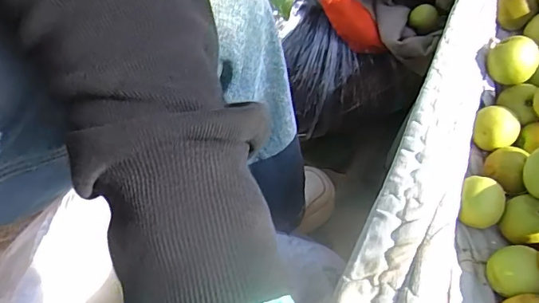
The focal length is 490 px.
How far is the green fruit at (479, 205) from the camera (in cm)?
35.4
